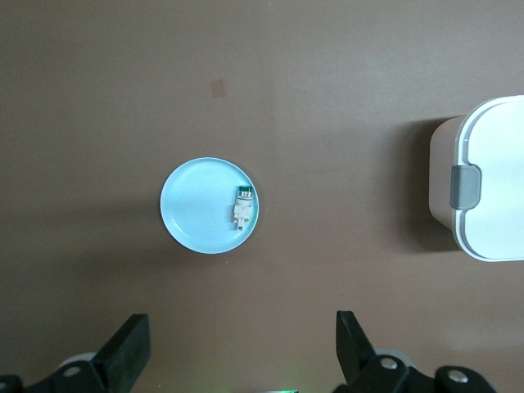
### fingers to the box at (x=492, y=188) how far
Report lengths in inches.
17.4 in

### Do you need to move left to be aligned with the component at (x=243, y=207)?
Yes

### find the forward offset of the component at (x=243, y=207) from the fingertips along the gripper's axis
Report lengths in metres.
0.416 m

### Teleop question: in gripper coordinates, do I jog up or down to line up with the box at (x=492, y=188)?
Up

